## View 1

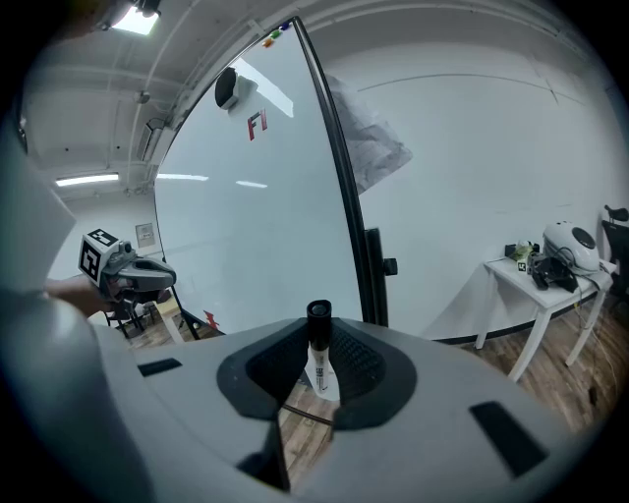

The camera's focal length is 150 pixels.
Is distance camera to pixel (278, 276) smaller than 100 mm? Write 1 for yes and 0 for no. 0
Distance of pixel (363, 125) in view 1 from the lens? ~184 mm
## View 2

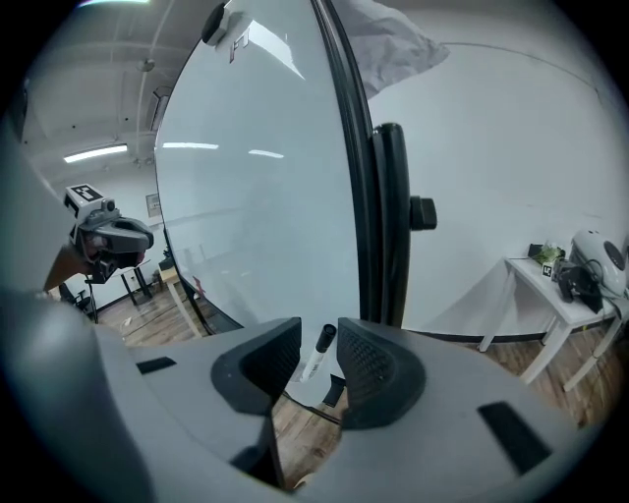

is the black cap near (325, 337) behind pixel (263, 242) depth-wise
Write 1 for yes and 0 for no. 0
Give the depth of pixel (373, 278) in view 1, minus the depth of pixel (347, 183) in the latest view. 86 mm
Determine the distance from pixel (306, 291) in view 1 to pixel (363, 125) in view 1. ~296 mm
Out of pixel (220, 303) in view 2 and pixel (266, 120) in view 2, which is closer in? pixel (266, 120) in view 2
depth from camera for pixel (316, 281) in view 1 ~252 mm
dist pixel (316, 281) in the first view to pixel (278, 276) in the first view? ~85 mm
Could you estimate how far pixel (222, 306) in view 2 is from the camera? ~390 mm
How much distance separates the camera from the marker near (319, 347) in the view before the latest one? ~103 mm
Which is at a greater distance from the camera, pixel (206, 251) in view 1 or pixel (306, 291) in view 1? pixel (206, 251) in view 1
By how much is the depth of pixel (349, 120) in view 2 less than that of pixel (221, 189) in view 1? 222 mm
